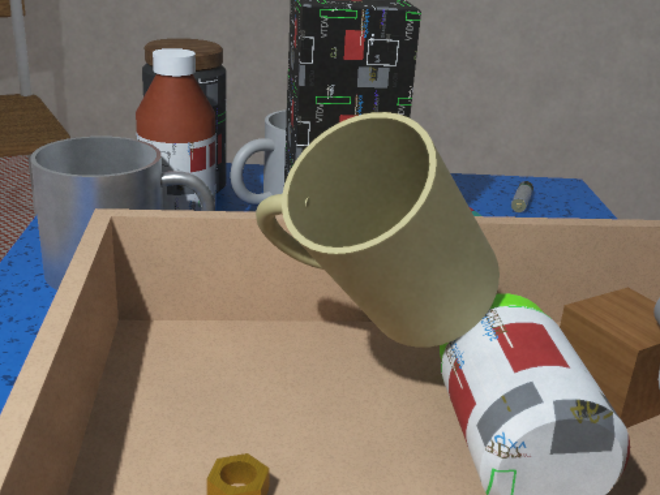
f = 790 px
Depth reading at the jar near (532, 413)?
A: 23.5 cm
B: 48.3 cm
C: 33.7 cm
C: 33.7 cm
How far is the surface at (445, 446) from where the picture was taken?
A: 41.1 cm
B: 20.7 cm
A: 41.1 cm
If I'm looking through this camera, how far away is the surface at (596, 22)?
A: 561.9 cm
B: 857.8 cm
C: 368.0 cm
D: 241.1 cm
D: 241.1 cm
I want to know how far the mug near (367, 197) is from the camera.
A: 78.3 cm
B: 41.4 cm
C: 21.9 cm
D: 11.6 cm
B: 41.4 cm
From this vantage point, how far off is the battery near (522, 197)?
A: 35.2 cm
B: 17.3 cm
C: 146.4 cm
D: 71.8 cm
D: 71.8 cm
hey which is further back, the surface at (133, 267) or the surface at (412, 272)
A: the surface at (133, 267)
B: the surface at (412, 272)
A: the surface at (133, 267)
